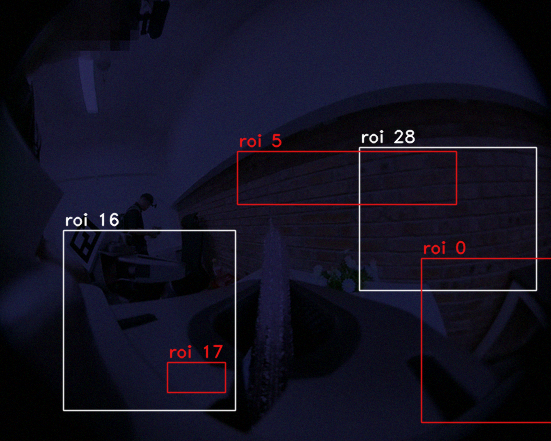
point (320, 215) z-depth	554 millimeters
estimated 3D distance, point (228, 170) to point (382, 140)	953 millimeters
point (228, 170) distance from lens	935 millimeters
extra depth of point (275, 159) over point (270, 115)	183 millimeters
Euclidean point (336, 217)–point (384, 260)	259 millimeters
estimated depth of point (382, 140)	359 millimeters
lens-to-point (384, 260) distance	405 millimeters
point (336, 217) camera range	511 millimeters
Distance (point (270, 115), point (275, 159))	225 millimeters
